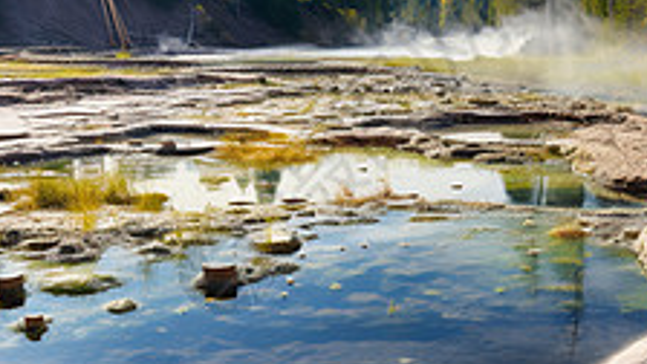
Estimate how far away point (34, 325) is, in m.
7.36
